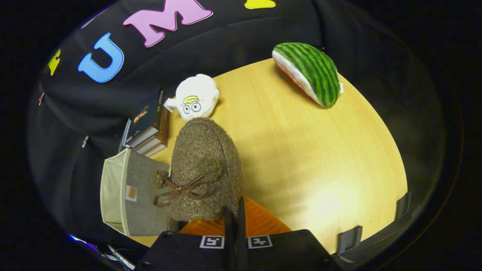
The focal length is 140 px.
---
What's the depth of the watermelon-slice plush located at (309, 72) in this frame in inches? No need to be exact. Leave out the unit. 12
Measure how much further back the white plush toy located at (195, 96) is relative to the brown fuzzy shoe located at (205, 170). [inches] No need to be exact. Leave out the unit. 12
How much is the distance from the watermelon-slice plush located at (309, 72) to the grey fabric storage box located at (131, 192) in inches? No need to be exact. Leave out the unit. 21
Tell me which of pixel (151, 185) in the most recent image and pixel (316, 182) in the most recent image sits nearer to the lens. pixel (316, 182) in the most recent image
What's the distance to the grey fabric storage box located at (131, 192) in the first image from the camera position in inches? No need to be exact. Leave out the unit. 9
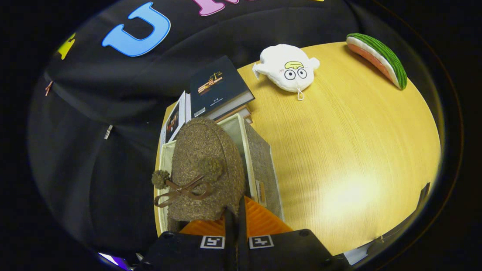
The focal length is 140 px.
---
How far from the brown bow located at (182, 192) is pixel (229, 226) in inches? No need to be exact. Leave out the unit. 2
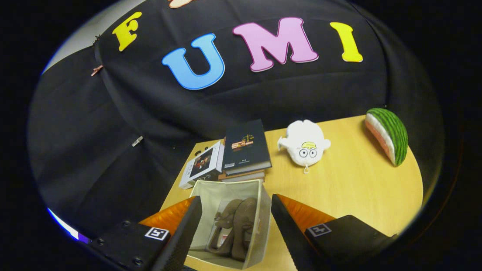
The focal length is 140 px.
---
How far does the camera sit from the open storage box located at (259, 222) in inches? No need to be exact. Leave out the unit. 10
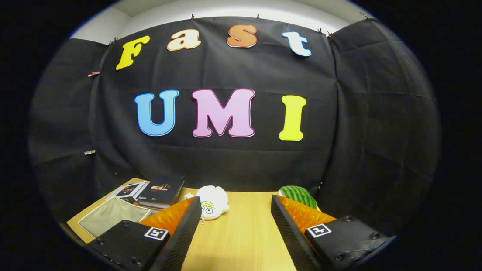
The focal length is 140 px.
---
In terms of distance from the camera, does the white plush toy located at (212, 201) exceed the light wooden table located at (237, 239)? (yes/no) Yes.
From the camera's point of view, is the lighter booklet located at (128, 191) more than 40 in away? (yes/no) No.
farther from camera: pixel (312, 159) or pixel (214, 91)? pixel (312, 159)
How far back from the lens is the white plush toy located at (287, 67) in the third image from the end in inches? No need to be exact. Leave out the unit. 13
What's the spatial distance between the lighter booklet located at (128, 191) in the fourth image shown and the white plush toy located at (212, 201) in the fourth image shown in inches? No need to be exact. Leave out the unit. 17
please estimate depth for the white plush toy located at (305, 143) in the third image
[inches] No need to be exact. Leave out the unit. 18
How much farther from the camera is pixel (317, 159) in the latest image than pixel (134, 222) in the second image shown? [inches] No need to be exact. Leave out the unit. 16
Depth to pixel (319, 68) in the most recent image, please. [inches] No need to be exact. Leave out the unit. 32
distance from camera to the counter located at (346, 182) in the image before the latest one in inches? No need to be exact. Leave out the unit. 14
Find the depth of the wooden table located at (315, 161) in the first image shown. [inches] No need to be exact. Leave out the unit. 11
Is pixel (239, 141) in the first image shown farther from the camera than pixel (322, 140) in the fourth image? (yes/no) No.
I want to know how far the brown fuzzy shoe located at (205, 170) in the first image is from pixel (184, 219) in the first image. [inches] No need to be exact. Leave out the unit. 2
